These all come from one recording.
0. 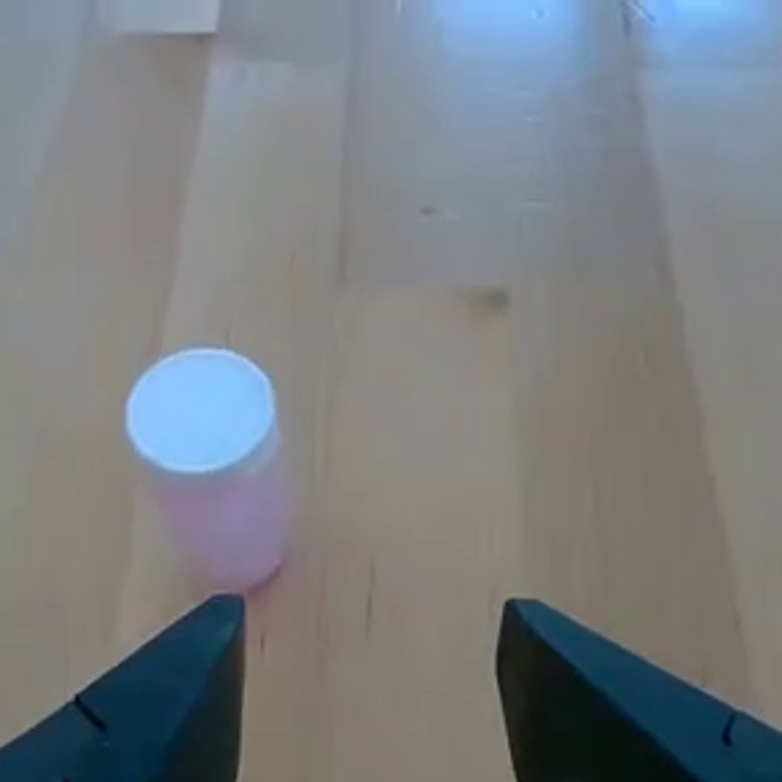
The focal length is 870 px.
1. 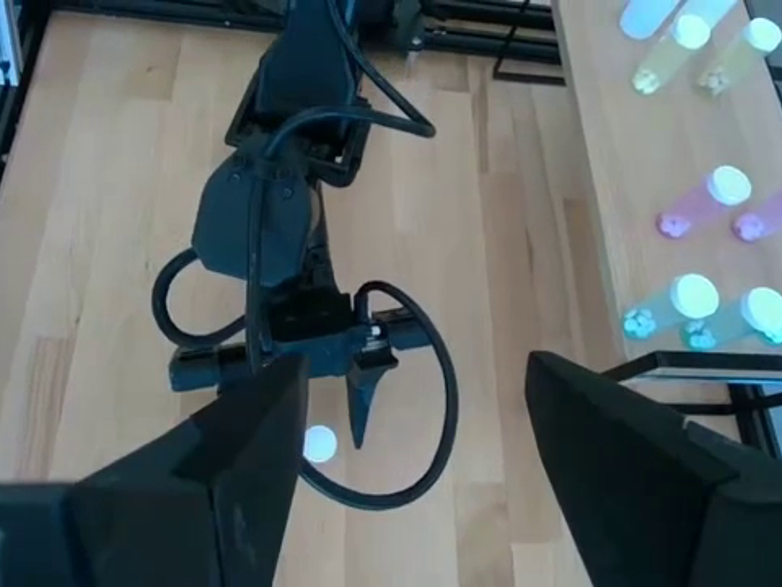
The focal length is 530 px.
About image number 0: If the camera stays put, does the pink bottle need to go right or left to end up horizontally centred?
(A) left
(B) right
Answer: B
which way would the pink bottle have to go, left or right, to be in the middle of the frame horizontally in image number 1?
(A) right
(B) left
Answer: B
